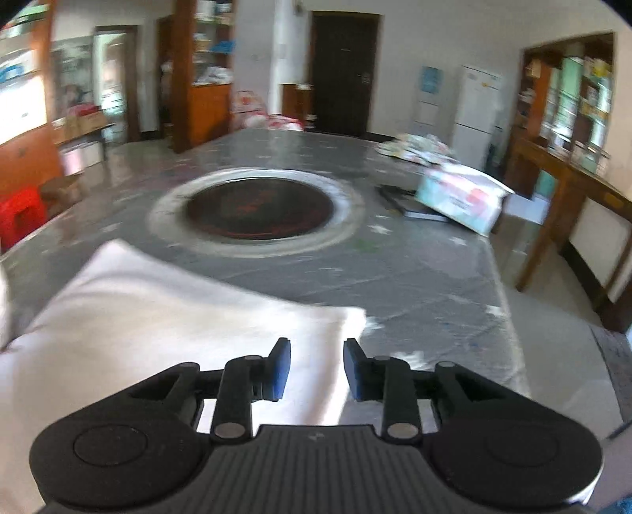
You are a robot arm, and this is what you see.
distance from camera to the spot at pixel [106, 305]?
around 21.7cm
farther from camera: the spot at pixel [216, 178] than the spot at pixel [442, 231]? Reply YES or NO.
YES
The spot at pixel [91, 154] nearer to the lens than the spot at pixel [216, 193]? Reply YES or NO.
NO
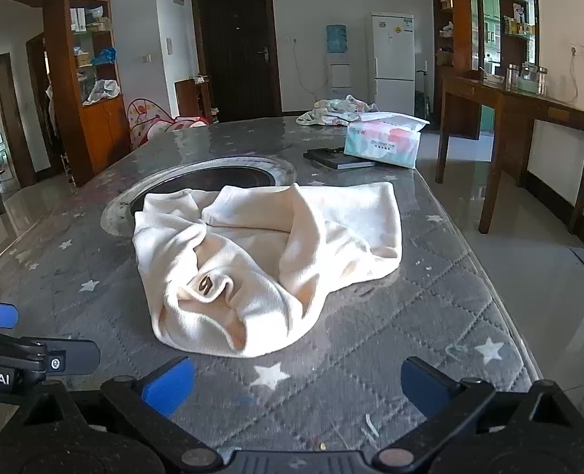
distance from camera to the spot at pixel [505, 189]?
around 214.7cm
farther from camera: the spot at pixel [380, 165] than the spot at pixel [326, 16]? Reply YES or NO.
NO
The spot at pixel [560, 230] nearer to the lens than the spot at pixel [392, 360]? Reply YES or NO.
NO
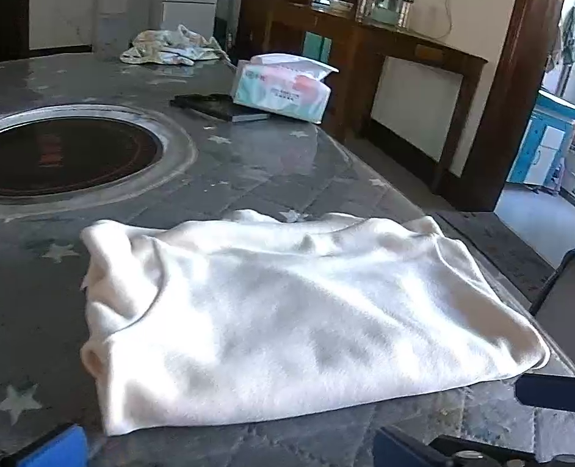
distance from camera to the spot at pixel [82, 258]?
around 28.3cm
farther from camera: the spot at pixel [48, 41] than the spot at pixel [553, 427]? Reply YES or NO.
YES
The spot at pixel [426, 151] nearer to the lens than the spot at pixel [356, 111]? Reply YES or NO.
YES
